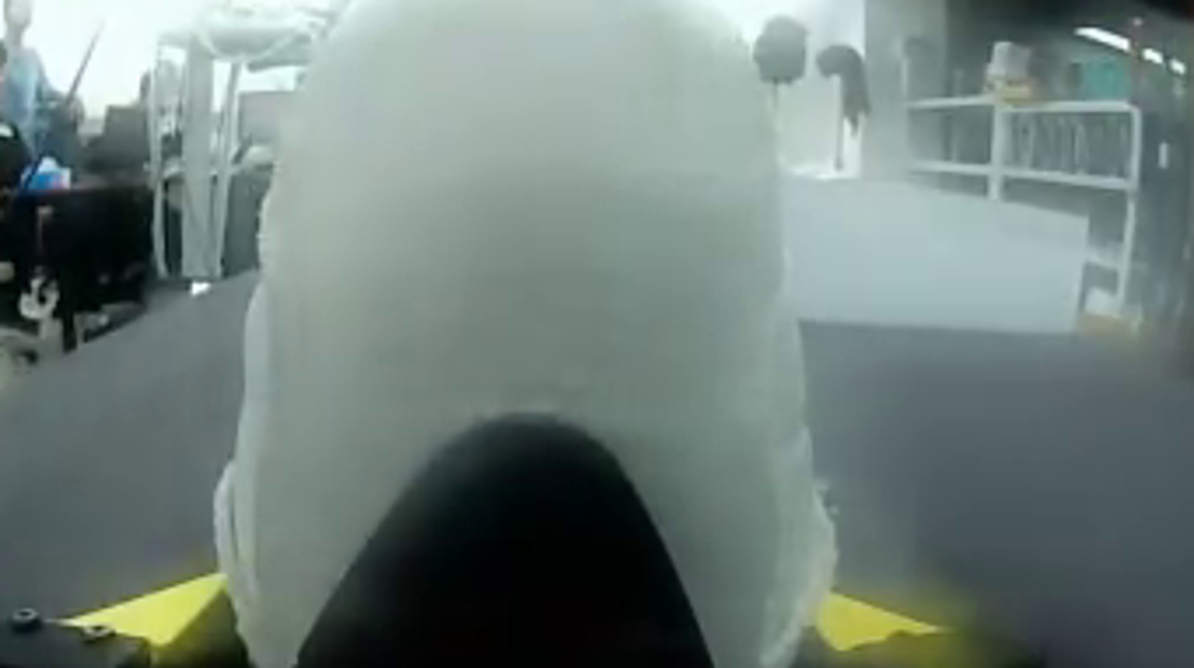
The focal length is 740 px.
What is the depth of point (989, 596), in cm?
15.2
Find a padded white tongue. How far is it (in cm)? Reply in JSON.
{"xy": [523, 194], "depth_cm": 7.5}
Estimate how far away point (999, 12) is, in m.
4.26
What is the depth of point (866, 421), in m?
0.28
